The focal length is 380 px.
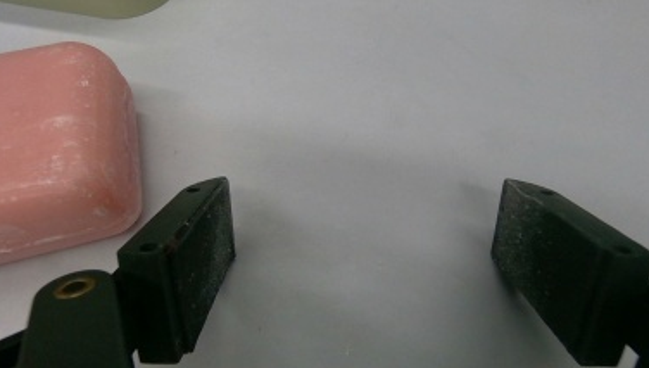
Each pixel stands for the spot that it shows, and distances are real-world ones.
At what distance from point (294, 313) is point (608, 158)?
0.111 meters

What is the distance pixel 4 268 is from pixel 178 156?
55mm

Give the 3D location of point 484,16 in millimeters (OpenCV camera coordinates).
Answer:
(65, -68, 152)

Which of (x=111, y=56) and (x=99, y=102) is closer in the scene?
(x=99, y=102)

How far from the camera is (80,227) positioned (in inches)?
3.55

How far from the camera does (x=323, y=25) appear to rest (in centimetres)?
14.9

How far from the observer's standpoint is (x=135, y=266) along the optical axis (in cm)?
6.1

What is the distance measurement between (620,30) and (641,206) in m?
0.081

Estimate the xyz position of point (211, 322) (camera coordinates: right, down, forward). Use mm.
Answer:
(-29, 35, 96)

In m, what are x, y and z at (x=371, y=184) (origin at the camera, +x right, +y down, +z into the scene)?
(0.015, 0.000, 0.115)

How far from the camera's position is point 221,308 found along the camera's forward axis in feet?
0.321

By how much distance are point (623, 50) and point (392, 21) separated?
9.0 cm

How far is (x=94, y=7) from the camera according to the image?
0.487 feet

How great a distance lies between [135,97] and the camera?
0.132 meters

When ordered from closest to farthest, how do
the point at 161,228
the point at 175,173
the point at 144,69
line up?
the point at 161,228 < the point at 175,173 < the point at 144,69

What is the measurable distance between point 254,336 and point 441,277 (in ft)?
0.169

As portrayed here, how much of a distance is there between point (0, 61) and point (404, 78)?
0.119m

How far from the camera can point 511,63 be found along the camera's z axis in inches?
5.48

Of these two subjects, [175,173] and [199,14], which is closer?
[175,173]

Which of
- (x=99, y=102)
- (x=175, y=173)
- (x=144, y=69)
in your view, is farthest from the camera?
(x=144, y=69)

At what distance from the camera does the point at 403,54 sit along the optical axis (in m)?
0.142

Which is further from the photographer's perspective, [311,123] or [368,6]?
[368,6]

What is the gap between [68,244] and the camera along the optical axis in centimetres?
9.6
